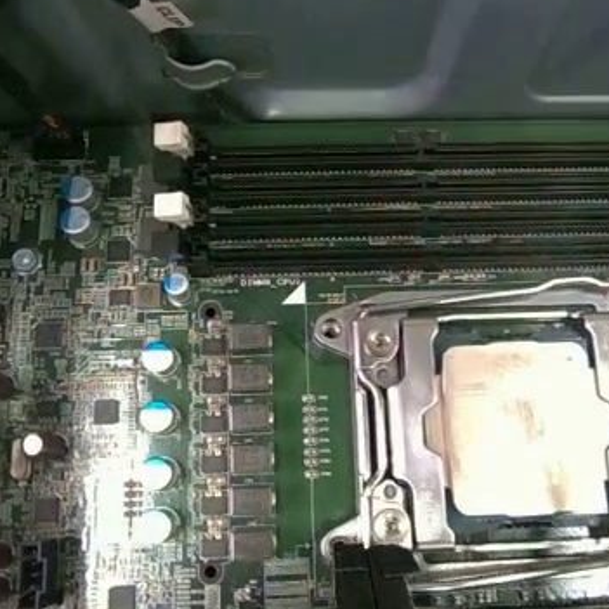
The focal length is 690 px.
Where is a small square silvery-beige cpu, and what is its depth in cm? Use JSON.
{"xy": [524, 429], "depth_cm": 17.3}
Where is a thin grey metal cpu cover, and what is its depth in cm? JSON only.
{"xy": [420, 412], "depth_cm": 17.5}
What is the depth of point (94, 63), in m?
0.173
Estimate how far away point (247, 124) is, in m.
0.198
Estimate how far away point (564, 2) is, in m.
0.158
